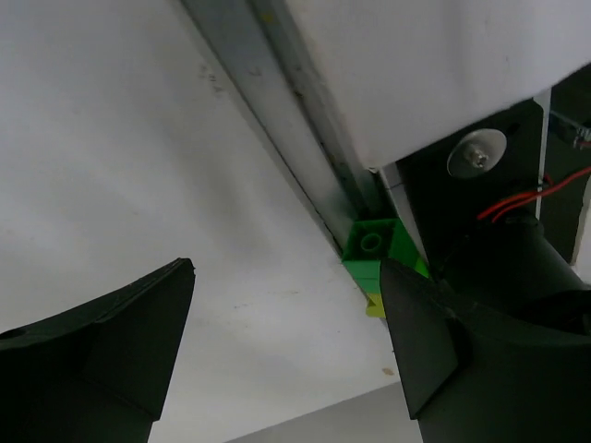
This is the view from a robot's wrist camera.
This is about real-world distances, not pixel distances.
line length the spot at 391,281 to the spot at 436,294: 0.029 metres
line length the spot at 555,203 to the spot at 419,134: 0.128 metres
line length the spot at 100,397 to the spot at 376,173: 0.150 metres
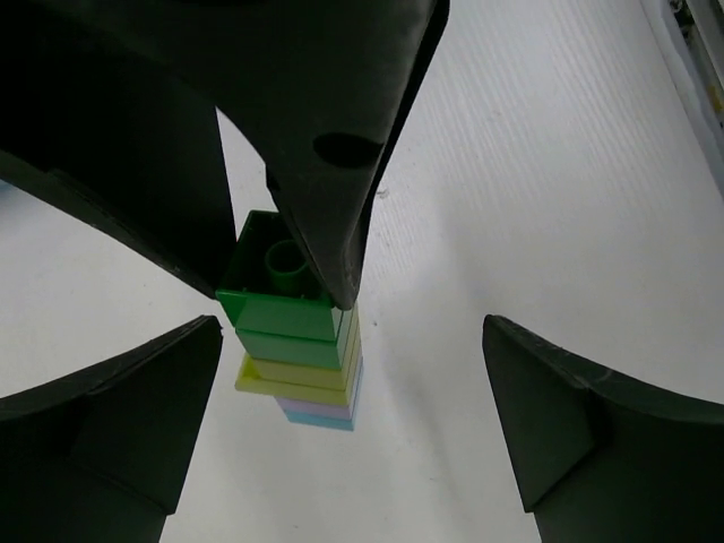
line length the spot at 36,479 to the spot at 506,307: 0.252 metres
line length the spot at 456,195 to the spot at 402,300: 0.077 metres
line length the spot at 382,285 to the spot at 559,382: 0.210 metres
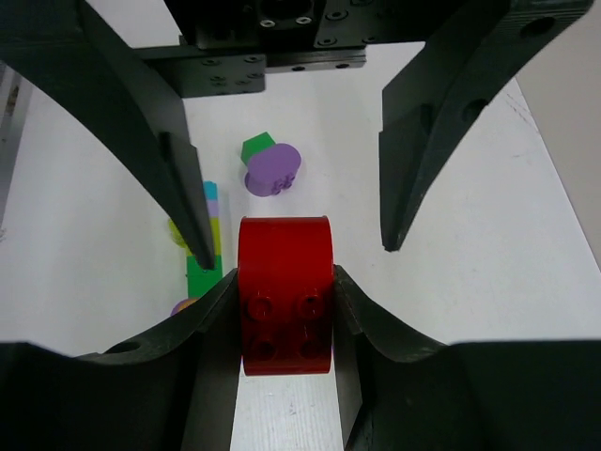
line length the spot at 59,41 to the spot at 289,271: 0.087 metres
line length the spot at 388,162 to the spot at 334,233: 0.254 metres
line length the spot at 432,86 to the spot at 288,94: 0.393 metres
